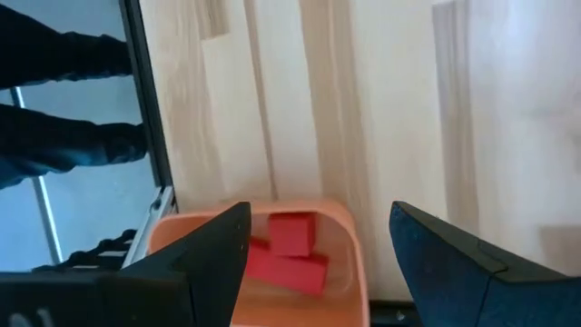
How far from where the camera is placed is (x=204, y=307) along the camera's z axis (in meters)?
0.066

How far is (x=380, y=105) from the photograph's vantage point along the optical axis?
0.697ft

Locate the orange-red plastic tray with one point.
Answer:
(349,245)

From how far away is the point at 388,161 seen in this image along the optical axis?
21.7cm

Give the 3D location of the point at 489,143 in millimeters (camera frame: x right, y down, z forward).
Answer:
(132, -15, 196)

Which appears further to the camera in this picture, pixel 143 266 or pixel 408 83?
pixel 408 83

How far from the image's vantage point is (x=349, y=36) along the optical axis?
21.2 centimetres

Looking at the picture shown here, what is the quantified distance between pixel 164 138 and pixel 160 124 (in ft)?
0.043

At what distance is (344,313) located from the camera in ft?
0.697

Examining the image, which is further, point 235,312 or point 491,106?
point 235,312

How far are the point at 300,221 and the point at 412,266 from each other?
0.133m

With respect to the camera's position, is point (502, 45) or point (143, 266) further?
point (502, 45)

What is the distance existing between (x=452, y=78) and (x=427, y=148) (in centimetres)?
5.0

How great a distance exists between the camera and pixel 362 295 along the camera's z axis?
0.178m

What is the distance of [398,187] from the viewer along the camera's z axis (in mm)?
217

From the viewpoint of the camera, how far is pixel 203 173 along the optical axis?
0.264 m

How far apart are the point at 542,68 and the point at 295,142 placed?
0.169 metres

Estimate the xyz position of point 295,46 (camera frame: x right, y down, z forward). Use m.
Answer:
(0.001, -0.091, 0.224)
